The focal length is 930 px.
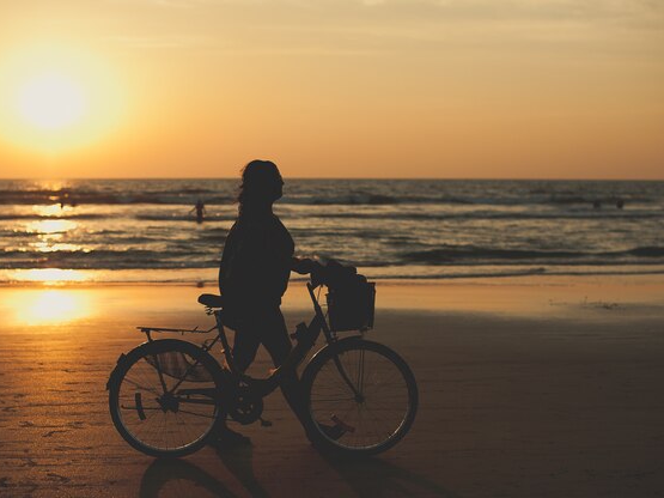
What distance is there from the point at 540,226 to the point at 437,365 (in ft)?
116

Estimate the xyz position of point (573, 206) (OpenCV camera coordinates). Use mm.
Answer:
(17552, -3085, 67409)

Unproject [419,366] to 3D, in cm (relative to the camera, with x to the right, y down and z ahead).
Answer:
(80, 108, 854)

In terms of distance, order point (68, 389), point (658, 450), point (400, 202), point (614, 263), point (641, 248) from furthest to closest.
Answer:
1. point (400, 202)
2. point (641, 248)
3. point (614, 263)
4. point (68, 389)
5. point (658, 450)

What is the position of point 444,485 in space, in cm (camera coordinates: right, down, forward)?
(61, 129, 507)

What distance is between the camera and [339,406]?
19.0 ft

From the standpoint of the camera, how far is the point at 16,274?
19.5m

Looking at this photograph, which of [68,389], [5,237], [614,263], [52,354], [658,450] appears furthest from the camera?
[5,237]

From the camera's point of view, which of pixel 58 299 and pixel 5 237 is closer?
pixel 58 299

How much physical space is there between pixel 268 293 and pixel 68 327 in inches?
239

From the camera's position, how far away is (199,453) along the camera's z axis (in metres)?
5.73

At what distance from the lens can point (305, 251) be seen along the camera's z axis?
29.5 m

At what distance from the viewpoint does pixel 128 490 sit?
4.98 metres

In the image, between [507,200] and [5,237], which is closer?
[5,237]

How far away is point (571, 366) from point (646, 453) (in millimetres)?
2902

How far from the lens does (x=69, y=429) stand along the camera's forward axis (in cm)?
620

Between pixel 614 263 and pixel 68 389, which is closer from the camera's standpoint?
pixel 68 389

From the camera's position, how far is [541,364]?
8715mm

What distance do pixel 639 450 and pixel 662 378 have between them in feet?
8.11

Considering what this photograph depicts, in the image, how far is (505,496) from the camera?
487 cm

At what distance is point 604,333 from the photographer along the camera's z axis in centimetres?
1063

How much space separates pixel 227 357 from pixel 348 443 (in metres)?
0.90

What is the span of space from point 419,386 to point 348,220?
1574 inches
